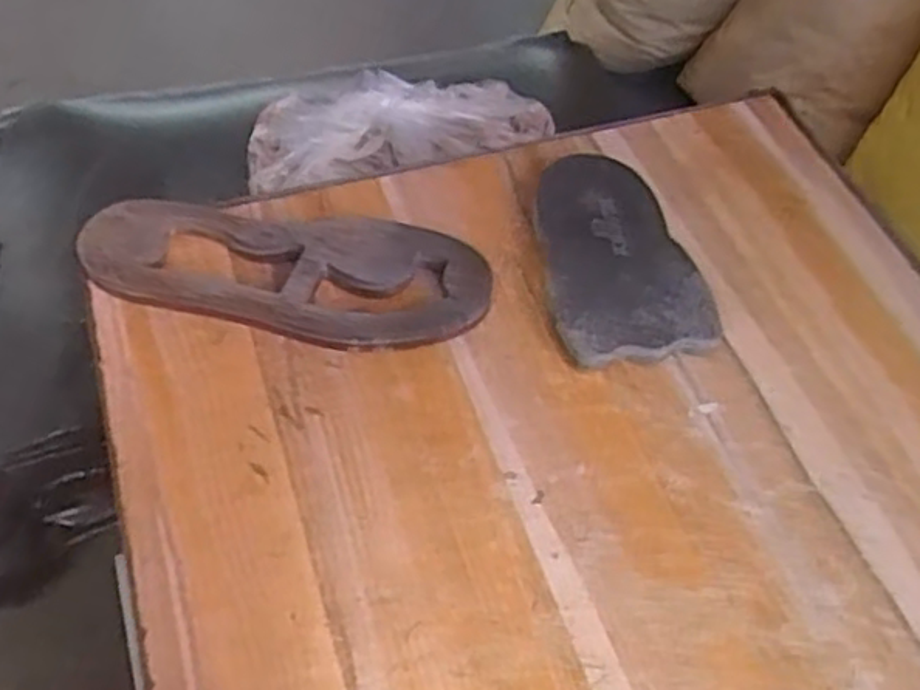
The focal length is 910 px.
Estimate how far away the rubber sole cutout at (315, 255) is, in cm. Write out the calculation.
Endpoints: (78, 258), (491, 292)
Physical size ≈ 29.7 cm
Apparent size = sqrt((491 - 78)^2 + (292 - 258)^2) = 414 px
Distance = focal length * physical size / apparent size = 910 * 29.7 / 414 = 65.3 cm
